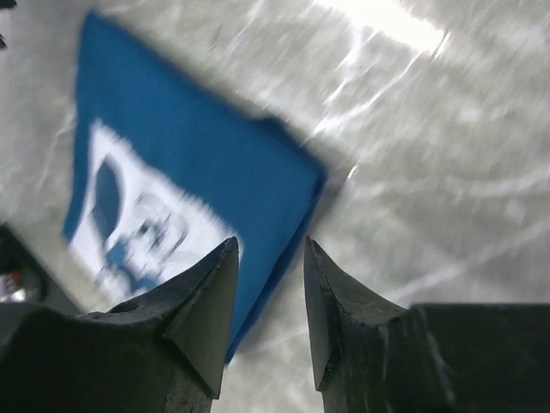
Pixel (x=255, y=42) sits 20.2 centimeters from the camera.
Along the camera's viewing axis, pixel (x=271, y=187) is 19.7 centimeters out.
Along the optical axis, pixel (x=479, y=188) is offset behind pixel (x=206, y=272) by 5.9 centimeters.
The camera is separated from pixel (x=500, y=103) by 14.8 centimeters.
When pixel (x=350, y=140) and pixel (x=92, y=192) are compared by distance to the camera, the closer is pixel (x=350, y=140).
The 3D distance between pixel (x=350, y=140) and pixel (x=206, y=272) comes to 11.9 centimeters.
